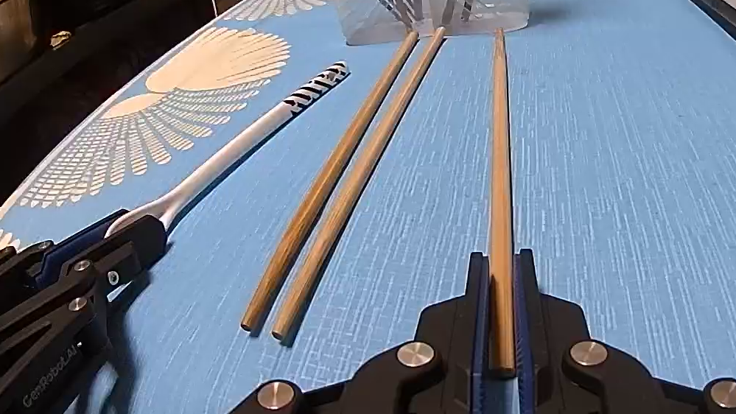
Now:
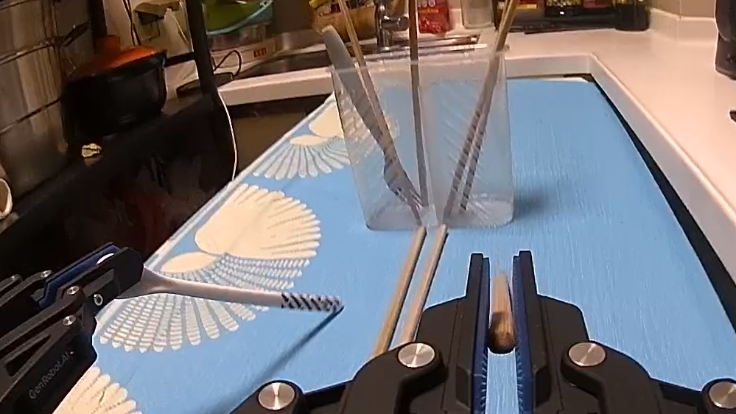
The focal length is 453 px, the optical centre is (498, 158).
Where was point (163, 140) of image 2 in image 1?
[139, 21]
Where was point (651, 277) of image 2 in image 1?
[714, 78]
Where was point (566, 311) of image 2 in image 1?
on the gripper
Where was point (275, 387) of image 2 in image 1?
on the gripper
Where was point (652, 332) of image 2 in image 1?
[732, 133]
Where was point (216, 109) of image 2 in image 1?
out of view
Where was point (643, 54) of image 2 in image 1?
out of view
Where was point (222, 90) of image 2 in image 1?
out of view
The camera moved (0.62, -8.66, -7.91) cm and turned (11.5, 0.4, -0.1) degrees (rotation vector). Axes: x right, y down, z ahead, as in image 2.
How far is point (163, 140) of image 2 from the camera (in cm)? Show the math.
Match in image 1: (139, 21)
Lens distortion: too large to triangulate
Estimated depth ~ 69.5 cm
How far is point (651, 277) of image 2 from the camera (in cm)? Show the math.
Match in image 1: (714, 78)
Lens distortion: too large to triangulate
Estimated depth ~ 31.7 cm
